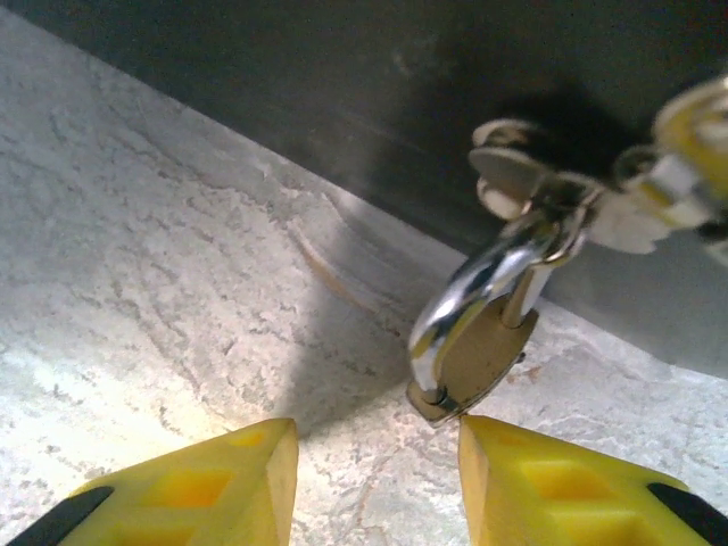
What's the distance from my viewpoint to the surface at (446, 325)?
A: 14.5 cm
B: 30.7 cm
C: 6.8 cm
Answer:
C
Please report the distance between the lens and the surface at (439, 332).
A: 6.9 cm
B: 13.1 cm
C: 46.4 cm
D: 24.7 cm
Answer:
A
Which is the closer of the two, the surface at (242, 472) or the surface at (338, 485)?
A: the surface at (242, 472)
B: the surface at (338, 485)
Answer:
A
Looking at this photo, would you say the surface at (33, 348) is nearer to the camera than the surface at (393, 408)?
A: Yes
B: No
Answer:
A
